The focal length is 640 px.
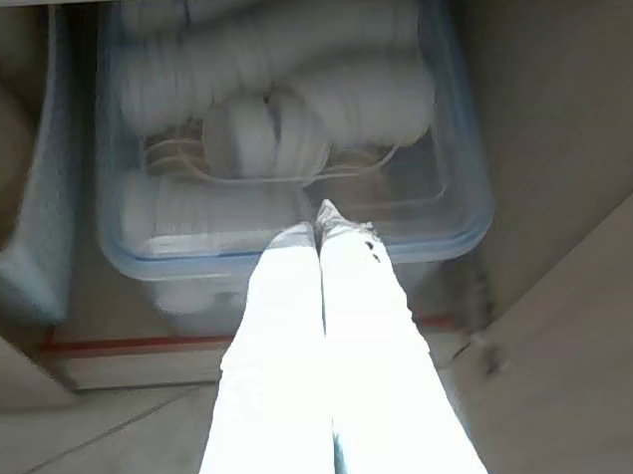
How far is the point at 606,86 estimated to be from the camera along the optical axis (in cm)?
40.2

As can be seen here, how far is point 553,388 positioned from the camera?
20.13 inches

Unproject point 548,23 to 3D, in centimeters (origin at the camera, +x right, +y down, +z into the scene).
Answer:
(15.7, -14.5, 45.5)

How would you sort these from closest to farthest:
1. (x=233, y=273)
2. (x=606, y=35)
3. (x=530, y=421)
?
(x=606, y=35) → (x=233, y=273) → (x=530, y=421)

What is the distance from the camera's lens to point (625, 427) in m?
0.427

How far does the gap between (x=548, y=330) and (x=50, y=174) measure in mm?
438

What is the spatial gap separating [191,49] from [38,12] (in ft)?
0.487

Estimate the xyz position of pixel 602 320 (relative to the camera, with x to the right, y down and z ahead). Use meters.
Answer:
(0.187, 0.056, 0.432)

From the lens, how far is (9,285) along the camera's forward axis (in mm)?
526

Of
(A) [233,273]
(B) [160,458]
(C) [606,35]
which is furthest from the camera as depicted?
(B) [160,458]

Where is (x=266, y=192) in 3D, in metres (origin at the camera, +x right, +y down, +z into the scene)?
(-0.041, -0.035, 0.519)

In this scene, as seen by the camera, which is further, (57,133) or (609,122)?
(57,133)

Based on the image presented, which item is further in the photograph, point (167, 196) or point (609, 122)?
point (167, 196)

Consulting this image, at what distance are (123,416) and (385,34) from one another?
1.619ft

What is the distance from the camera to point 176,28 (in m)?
0.579

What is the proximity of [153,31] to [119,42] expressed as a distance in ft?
0.107

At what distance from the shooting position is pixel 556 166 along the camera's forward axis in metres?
0.463

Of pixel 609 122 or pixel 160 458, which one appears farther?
pixel 160 458

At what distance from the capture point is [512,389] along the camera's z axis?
0.583 meters

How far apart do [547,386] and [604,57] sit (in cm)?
25.6

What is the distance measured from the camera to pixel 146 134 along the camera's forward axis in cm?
54.1

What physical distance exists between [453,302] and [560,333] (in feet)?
0.626

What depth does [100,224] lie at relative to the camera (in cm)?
48.7
